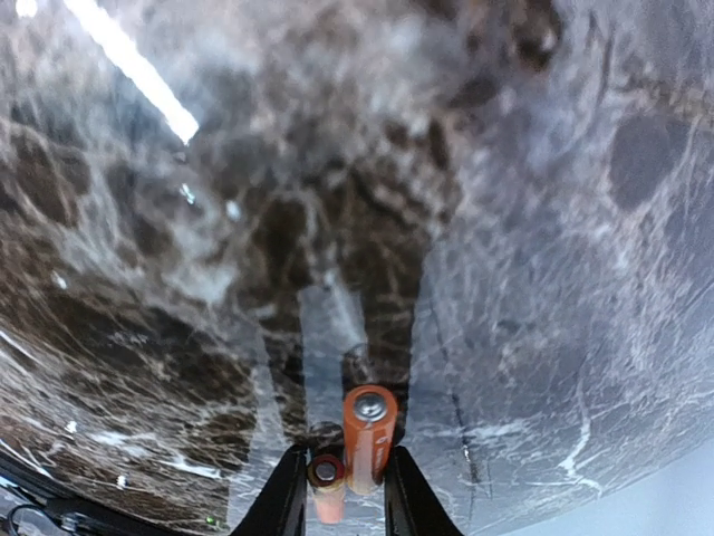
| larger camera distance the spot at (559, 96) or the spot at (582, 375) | The spot at (582, 375). |
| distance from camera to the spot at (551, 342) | 68 millimetres. |
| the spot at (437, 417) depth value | 84 millimetres. |
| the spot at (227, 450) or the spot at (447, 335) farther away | The spot at (227, 450). |
